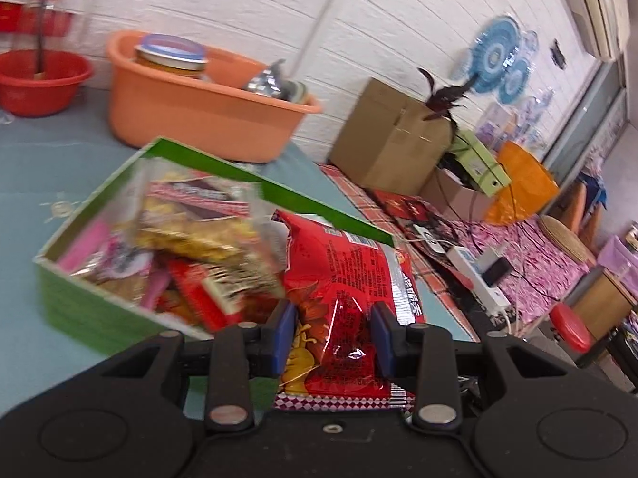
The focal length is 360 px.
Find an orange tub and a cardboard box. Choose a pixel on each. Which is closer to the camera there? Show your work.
Orange tub: at (201, 107), depth ≈ 39.8 cm
Cardboard box: at (386, 135), depth ≈ 81.0 cm
Compare the depths: 39.8 < 81.0
Closer to the camera: orange tub
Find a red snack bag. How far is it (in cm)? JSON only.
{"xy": [348, 282], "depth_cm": 15.9}
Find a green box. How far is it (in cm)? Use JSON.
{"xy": [82, 306], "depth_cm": 16.9}
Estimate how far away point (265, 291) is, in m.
0.244
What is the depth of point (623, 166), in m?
2.681
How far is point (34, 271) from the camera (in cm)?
20.8
